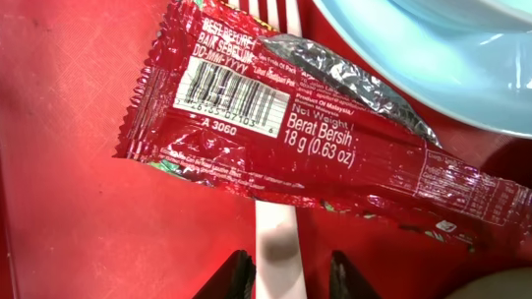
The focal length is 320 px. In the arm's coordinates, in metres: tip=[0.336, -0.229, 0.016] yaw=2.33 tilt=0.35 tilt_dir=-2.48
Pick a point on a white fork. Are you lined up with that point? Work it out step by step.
White fork: pixel (271, 234)
Spot straight below the gripper: (287, 246)
Offset right in the image ≈ -0.005 m
Offset up in the image ≈ 0.005 m
Image right, in the arm's axes = (cos(yaw), sin(yaw)) = (cos(2.33), sin(2.33)) = (-0.688, 0.725)
Image up, in the arm's axes = (-sin(yaw), cos(yaw)) = (-0.725, -0.688)
Move = offset right · image right + offset up · image up = -0.005 · (-0.688, 0.725) + 0.005 · (-0.725, -0.688) = (0.000, -0.007) m
Target = tip + move = (0.336, -0.229) + (0.000, -0.007) = (0.336, -0.236) m
Length of the move = √(0.000² + (-0.007)²) = 0.007 m
Lined up (within 0.02 m)? 0.007 < 0.02, so yes
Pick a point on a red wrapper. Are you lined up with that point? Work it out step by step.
Red wrapper: pixel (311, 144)
Spot straight below the gripper: (287, 246)
Offset right in the image ≈ 0.007 m
Offset up in the image ≈ 0.036 m
Image right, in the arm's axes = (cos(yaw), sin(yaw)) = (cos(2.33), sin(2.33)) = (-0.688, 0.725)
Image up, in the arm's axes = (-sin(yaw), cos(yaw)) = (-0.725, -0.688)
Move = offset right · image right + offset up · image up = 0.007 · (-0.688, 0.725) + 0.036 · (-0.725, -0.688) = (-0.031, -0.020) m
Target = tip + move = (0.336, -0.229) + (-0.031, -0.020) = (0.305, -0.249) m
Length of the move = √((-0.031)² + (-0.020)²) = 0.037 m
Lined up (within 0.02 m)? 0.037 ≥ 0.02, so no
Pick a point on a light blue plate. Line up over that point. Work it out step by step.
Light blue plate: pixel (447, 85)
Spot straight below the gripper: (287, 246)
Offset right in the image ≈ 0.052 m
Offset up in the image ≈ 0.056 m
Image right, in the arm's axes = (cos(yaw), sin(yaw)) = (cos(2.33), sin(2.33)) = (-0.688, 0.725)
Image up, in the arm's axes = (-sin(yaw), cos(yaw)) = (-0.725, -0.688)
Move = offset right · image right + offset up · image up = 0.052 · (-0.688, 0.725) + 0.056 · (-0.725, -0.688) = (-0.076, -0.001) m
Target = tip + move = (0.336, -0.229) + (-0.076, -0.001) = (0.260, -0.230) m
Length of the move = √((-0.076)² + (-0.001)²) = 0.076 m
Lined up already (within 0.02 m)? 0.076 ≥ 0.02, so no
